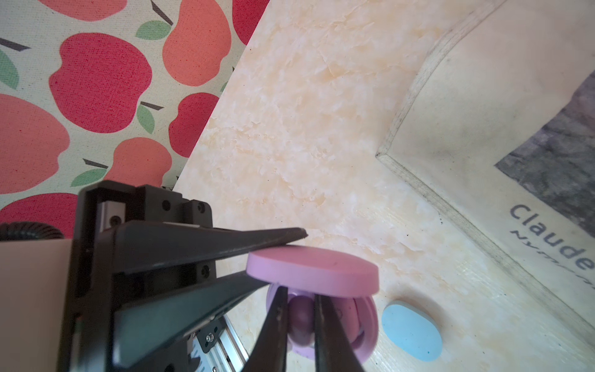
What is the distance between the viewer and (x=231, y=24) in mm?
514

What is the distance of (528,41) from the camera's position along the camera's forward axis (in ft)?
0.51

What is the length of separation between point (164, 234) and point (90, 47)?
49.4 centimetres

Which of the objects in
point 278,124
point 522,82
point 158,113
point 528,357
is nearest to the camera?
point 522,82

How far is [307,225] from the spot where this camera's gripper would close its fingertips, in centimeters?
24.0

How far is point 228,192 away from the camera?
1.450ft

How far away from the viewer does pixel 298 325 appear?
8.4 centimetres

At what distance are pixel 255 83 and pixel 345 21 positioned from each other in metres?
0.21

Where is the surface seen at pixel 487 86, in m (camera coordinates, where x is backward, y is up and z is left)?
(-0.166, 0.069, -0.151)

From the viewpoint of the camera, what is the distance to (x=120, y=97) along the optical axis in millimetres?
440

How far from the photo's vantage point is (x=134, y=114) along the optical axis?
1.551 feet

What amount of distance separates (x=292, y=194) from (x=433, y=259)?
0.21m

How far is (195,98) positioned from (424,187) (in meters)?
0.55

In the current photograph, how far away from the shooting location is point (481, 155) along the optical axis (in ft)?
0.59

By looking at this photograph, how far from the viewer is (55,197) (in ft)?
1.50

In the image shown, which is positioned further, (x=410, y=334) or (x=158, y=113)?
(x=158, y=113)

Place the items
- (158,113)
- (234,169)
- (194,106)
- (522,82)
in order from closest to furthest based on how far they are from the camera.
(522,82)
(234,169)
(158,113)
(194,106)

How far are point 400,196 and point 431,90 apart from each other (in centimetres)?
12.8

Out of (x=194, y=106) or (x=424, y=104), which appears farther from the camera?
(x=194, y=106)

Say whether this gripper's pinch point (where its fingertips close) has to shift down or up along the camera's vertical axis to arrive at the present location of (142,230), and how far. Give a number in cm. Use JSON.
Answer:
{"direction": "up", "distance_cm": 3.1}

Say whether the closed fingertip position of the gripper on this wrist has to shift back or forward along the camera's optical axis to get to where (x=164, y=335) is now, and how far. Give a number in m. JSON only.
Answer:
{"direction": "back", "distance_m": 0.020}

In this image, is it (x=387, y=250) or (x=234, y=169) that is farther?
(x=234, y=169)

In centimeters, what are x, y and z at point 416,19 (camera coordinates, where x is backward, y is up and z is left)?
(-30.4, 21.8, -17.1)

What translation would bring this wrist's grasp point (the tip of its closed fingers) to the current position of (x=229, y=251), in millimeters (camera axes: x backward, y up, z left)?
(-1, 20, 33)

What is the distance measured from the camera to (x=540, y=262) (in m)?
0.18

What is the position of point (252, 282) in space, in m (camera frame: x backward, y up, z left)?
(-0.093, -0.043, 0.021)

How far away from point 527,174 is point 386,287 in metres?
0.18
